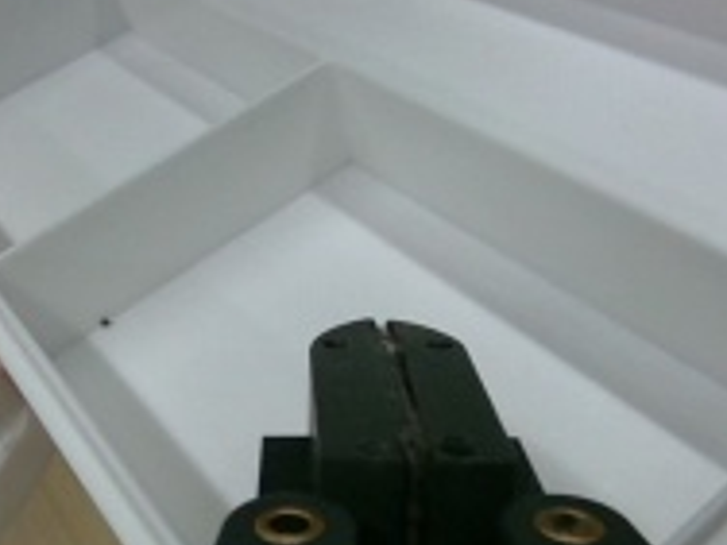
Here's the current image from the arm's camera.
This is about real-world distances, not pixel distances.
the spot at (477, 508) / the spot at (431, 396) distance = 0.015 m
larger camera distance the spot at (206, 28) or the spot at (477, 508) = The spot at (206, 28)
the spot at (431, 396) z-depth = 0.087 m
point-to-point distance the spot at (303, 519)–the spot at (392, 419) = 0.016 m
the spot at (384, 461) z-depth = 0.075 m
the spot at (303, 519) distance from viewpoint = 0.070 m
